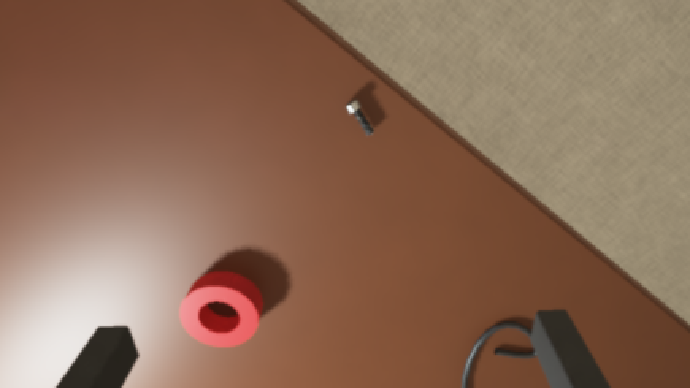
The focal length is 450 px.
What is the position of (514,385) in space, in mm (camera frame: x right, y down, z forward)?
(157, 176, 410)

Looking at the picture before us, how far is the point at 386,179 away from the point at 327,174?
1.66 inches

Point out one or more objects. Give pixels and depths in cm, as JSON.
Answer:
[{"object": "bolt", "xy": [359, 116], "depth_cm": 29.8}]

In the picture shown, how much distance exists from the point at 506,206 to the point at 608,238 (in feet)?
3.021

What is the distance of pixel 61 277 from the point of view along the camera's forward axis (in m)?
0.373

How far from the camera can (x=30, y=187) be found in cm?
33.9

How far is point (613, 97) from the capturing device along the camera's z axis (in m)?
0.925

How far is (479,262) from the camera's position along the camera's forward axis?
35.2cm

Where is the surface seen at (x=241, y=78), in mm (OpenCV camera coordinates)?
(-66, -75, 297)

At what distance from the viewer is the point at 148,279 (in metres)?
0.371

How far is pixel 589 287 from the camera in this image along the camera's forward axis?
0.359 meters

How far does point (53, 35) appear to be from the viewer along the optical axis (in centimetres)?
29.1

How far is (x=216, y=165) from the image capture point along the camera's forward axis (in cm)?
32.5
